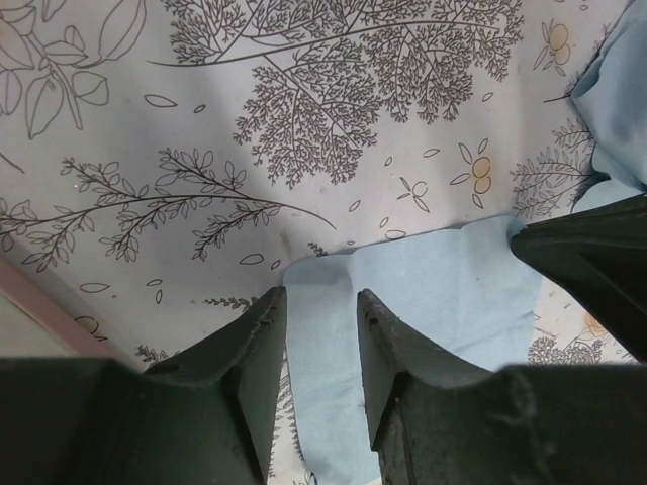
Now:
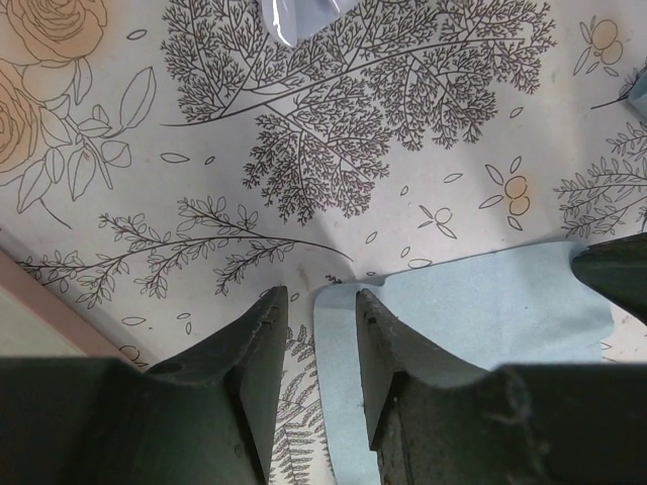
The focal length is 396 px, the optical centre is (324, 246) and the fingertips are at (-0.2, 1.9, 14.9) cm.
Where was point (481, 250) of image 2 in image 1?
[448, 224]
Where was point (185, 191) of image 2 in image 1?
[169, 140]
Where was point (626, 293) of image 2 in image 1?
[557, 267]
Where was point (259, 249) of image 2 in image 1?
[244, 211]
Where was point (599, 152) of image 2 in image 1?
[546, 141]
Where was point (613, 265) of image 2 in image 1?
[550, 241]
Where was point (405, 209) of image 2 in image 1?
[388, 180]
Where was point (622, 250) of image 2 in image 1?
[559, 227]
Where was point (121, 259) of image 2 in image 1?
[86, 213]
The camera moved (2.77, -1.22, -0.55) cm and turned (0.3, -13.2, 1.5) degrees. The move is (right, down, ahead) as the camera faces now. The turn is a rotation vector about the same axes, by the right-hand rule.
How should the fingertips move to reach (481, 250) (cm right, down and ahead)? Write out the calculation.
Match in image 1: (448, 224)
Lens distortion: small
Without the rotation = (448, 224) rotated by (-0.3, 13.2, -1.5) degrees = (557, 219)
Parallax in x = 557 - 481 = 76 px
Pixels from centre = 557 - 324 = 233 px
Depth = (focal length * move right - pixels from centre * move ahead) / parallax = (396 * 2.77 - 233 * (-0.55)) / 76 = (1096.92 - (-128.15)) / 76 = 1225.07 / 76 = 16.1 cm
Right of the camera = (x - centre x) * depth / focal length = (481 - 324) * 16.1 / 396 = 6.4 cm
Down from the camera = (y - centre y) * depth / focal length = (250 - 246) * 16.1 / 396 = 0.2 cm
From the fingertips = (right, down, depth) - fingertips = (6.4, 0.2, 16.1) - (-0.2, 1.9, 14.9) = (6.6, -1.7, 1.2) cm
Between the fingers? no
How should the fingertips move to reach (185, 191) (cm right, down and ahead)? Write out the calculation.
Match in image 1: (169, 140)
Lens distortion: small
Without the rotation = (169, 140) rotated by (-0.3, 13.2, -1.5) degrees = (265, 151)
Parallax in x = 265 - 185 = 80 px
Pixels from centre = 265 - 324 = -59 px
Depth = (focal length * move right - pixels from centre * move ahead) / parallax = (396 * 2.77 - (-59) * (-0.55)) / 80 = (1096.92 - 32.45) / 80 = 1064.47 / 80 = 13.3 cm
Right of the camera = (x - centre x) * depth / focal length = (185 - 324) * 13.3 / 396 = -4.7 cm
Down from the camera = (y - centre y) * depth / focal length = (191 - 246) * 13.3 / 396 = -1.8 cm
From the fingertips = (right, down, depth) - fingertips = (-4.7, -1.8, 13.3) - (-0.2, 1.9, 14.9) = (-4.5, -3.7, -1.6) cm
Between the fingers? no
